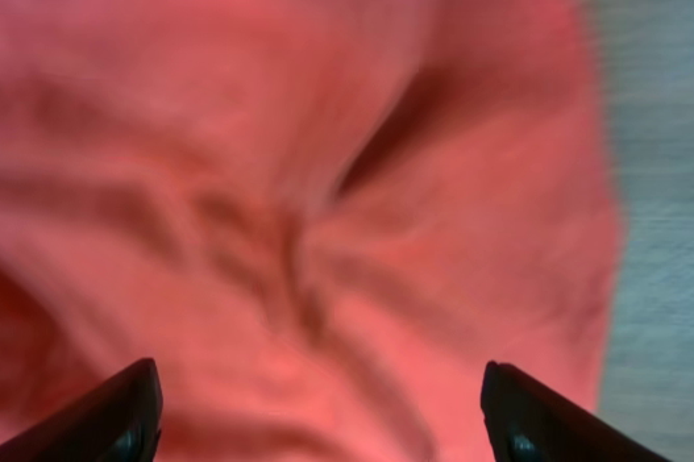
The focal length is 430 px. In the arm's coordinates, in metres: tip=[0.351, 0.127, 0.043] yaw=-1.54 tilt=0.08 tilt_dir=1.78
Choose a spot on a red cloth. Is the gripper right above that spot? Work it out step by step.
Red cloth: pixel (262, 184)
Where the gripper would land: (344, 257)
Offset right in the picture ~ -0.026 m
Offset up in the picture ~ 0.025 m
Picture right, in the arm's axes = (cos(yaw), sin(yaw)) = (cos(-1.54), sin(-1.54)) = (0.031, -1.000)
Picture up, in the arm's axes = (-sin(yaw), cos(yaw)) = (1.000, 0.031)
Move = offset right * picture right + offset up * picture up = -0.026 * (0.031, -1.000) + 0.025 * (1.000, 0.031) = (0.024, 0.027) m
Goal = tip + move = (0.351, 0.127) + (0.024, 0.027) = (0.375, 0.154) m
Distance to move = sqrt(0.024**2 + 0.027**2) = 0.036 m
Lined up (within 0.02 m)? 0.036 >= 0.02, so no
